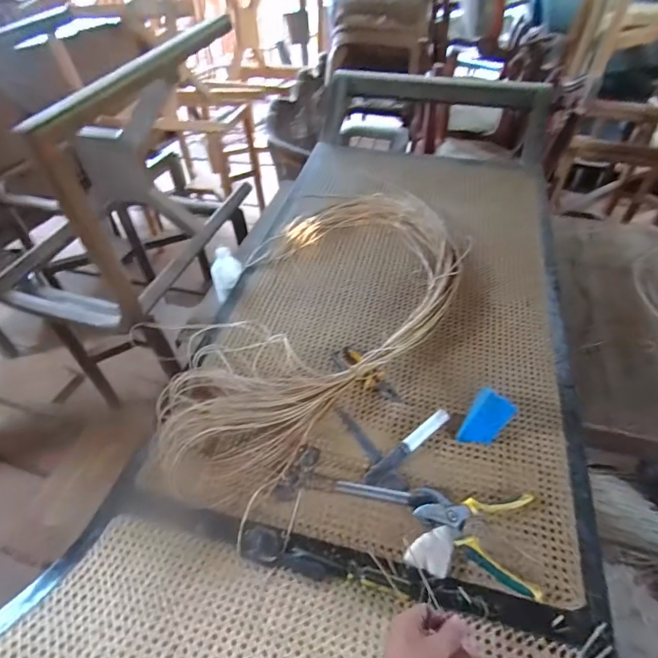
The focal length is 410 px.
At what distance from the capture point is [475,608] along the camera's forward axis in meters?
0.552

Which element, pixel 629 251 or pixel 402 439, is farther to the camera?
pixel 629 251

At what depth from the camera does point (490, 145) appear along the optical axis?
6.171 feet

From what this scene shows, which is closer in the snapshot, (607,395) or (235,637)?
(235,637)

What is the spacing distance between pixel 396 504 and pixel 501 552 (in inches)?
6.26

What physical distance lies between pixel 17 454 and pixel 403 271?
161.2cm

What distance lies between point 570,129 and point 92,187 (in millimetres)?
1496

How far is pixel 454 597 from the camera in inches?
22.03

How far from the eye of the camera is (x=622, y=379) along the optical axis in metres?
0.880

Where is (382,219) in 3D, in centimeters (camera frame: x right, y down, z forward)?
(14.4, -29.3, 110.7)

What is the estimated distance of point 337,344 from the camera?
851 millimetres

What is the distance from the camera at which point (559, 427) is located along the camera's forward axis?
70.7cm

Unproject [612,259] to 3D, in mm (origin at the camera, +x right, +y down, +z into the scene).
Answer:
(708, -175, 1037)

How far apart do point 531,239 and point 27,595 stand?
1.152 meters

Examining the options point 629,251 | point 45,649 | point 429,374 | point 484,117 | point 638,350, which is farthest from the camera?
point 484,117

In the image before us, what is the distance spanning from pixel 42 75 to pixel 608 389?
7.149ft

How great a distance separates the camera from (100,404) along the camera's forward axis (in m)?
1.609

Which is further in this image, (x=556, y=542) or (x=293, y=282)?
(x=293, y=282)

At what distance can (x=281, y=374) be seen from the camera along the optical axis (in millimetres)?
813

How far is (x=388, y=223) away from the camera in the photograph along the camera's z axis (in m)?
1.099

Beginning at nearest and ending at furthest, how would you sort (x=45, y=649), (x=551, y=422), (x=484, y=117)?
(x=45, y=649) → (x=551, y=422) → (x=484, y=117)

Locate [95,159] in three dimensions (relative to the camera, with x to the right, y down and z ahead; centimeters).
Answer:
(-61.9, -44.8, 109.9)

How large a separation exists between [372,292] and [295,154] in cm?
101.5
